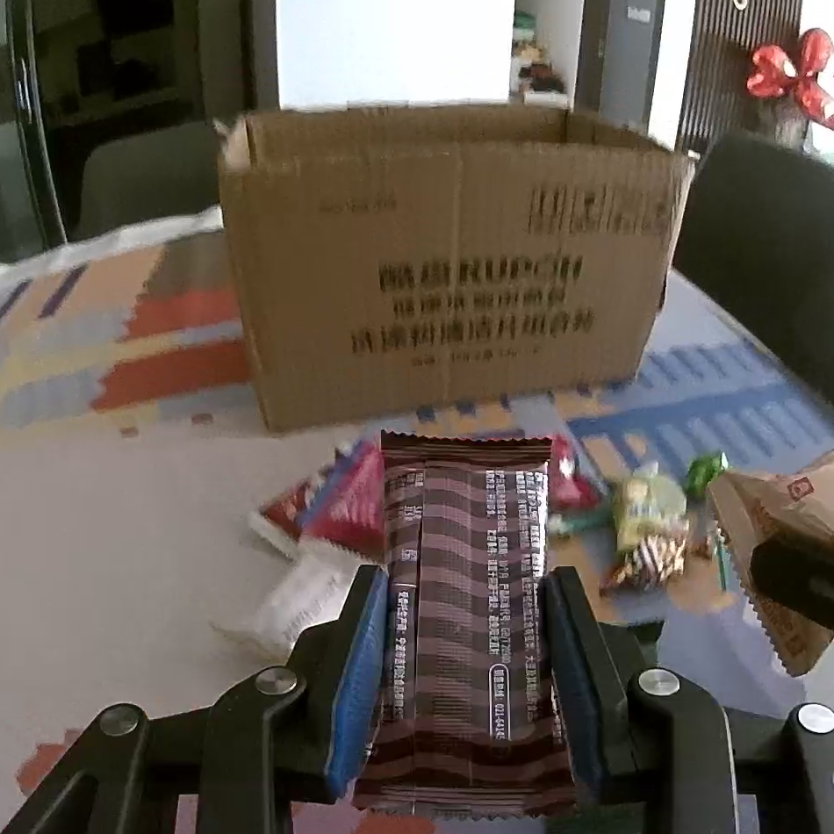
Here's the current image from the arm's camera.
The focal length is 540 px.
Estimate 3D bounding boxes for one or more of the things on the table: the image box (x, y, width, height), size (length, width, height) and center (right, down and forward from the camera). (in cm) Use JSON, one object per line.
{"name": "green wrapped candy", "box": [614, 462, 75, 92], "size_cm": [4.8, 4.4, 1.9], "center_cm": [10.6, 4.0, 23.9]}

